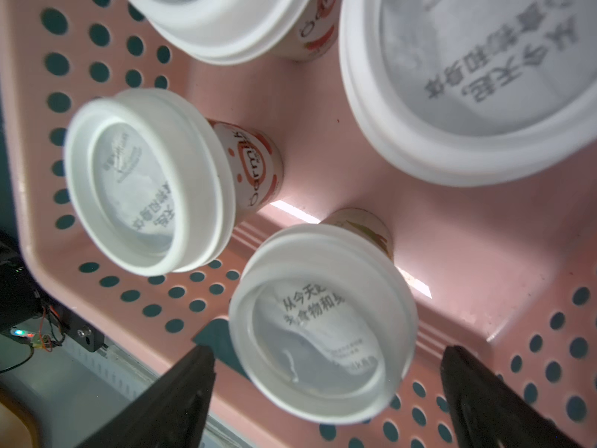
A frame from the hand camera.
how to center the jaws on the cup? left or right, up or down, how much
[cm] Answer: Adjust 0.6 cm left and 2.3 cm up.
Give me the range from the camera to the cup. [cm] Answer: Estimated at 8.6 cm.
